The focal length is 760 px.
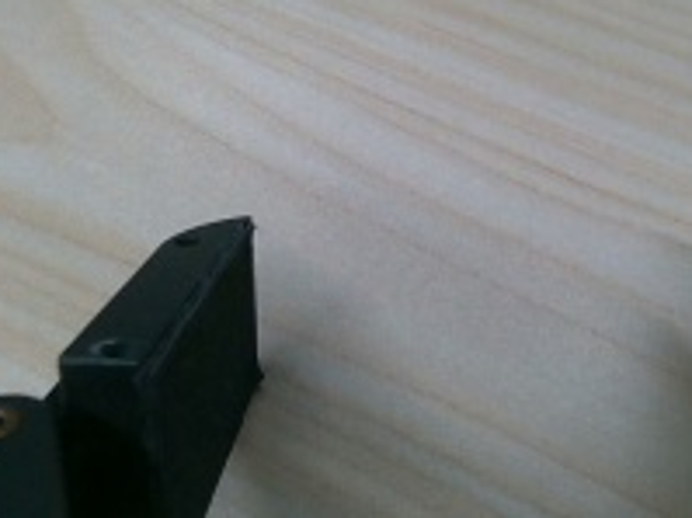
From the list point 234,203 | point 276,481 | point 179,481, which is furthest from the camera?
point 234,203

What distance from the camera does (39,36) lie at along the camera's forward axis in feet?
0.47

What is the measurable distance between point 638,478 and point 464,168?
0.178 feet

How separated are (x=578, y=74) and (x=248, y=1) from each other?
64 mm

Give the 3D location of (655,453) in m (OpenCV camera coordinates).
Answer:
(0.042, 0.026, 0.101)

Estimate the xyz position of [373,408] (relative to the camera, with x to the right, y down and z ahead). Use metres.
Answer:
(0.004, 0.021, 0.107)

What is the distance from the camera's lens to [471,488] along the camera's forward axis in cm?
10.1

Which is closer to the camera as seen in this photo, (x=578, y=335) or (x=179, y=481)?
(x=179, y=481)

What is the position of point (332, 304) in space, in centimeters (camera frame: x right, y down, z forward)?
(-0.2, 0.7, 11.4)

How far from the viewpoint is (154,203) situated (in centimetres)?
12.5

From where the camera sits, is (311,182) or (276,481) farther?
(311,182)

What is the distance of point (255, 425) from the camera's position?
107 millimetres

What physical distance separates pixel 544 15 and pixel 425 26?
23mm

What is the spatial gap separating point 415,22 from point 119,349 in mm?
96

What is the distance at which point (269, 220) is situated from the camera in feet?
0.40

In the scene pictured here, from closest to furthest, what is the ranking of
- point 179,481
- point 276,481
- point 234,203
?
point 179,481
point 276,481
point 234,203

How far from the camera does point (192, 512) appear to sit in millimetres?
73

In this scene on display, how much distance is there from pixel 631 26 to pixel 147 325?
4.34 inches

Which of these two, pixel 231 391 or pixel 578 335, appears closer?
pixel 231 391

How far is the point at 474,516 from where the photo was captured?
9.9 centimetres

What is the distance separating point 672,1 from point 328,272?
0.09 m

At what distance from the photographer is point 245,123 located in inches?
5.16

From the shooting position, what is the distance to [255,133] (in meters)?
0.13
